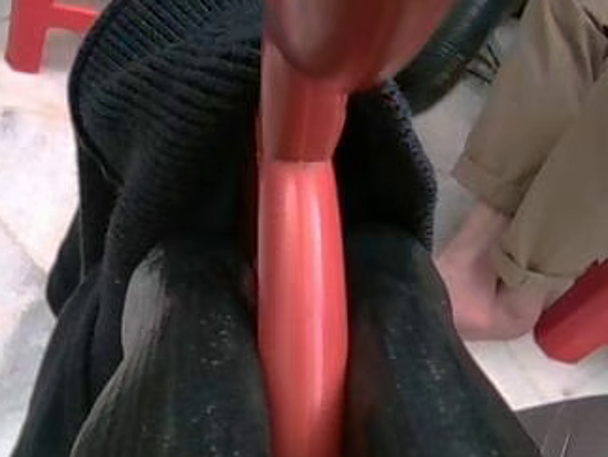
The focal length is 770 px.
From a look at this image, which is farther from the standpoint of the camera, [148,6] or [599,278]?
[599,278]

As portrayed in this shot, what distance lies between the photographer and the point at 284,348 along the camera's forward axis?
65 mm

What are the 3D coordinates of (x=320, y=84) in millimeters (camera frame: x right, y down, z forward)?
(1, -11, 61)

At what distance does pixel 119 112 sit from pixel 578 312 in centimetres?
107.3

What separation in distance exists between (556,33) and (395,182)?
940 millimetres

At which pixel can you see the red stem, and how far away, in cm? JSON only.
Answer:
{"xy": [303, 337], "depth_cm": 6.4}

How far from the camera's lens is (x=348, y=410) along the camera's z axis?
65 millimetres

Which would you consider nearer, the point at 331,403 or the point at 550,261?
the point at 331,403

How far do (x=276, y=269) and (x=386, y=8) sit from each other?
0.02 meters

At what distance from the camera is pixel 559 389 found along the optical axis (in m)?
1.11

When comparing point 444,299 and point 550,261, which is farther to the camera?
point 550,261

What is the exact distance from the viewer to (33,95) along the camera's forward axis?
3.669 feet

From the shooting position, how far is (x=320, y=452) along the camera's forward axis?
0.06m

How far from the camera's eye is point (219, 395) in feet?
0.20

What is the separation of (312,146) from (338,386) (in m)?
0.02

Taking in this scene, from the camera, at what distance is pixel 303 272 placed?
0.07 m

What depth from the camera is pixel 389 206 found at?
3.55 inches

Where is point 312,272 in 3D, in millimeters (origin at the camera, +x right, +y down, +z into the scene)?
(1, 4, 65)
